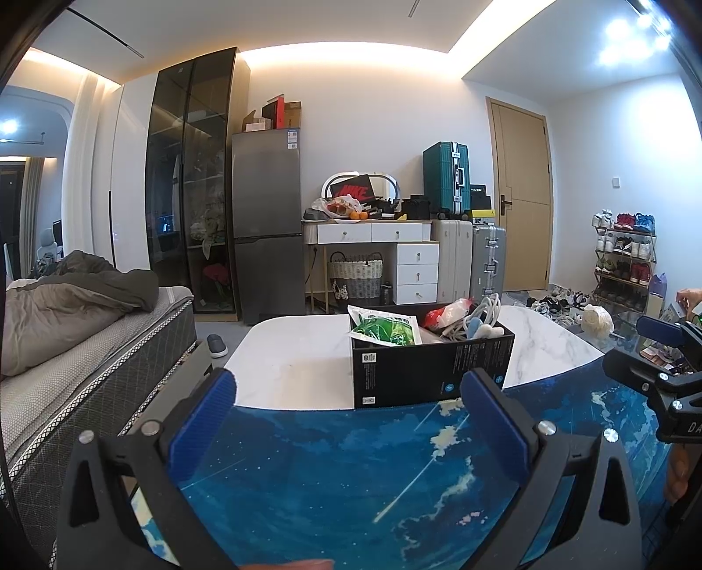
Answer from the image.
The distance from the camera to the spot at pixel (502, 134) is 2066 millimeters.
The camera sees the spot at pixel (277, 326) at a depth of 450 millimeters.
Of the white marble table seen at (303, 351) and the blue sky-print mat seen at (351, 482), the camera is closer to the blue sky-print mat.
From where the picture was taken, the spot at pixel (414, 248) is about 1895 millimeters away.
From the viewpoint of this photo, the black box seen at (432, 373) is 240 millimeters away.
Looking at the spot at pixel (405, 521) and the spot at pixel (529, 226), the one further back is the spot at pixel (529, 226).
The camera is separated from the spot at pixel (442, 486) by 150 millimeters.
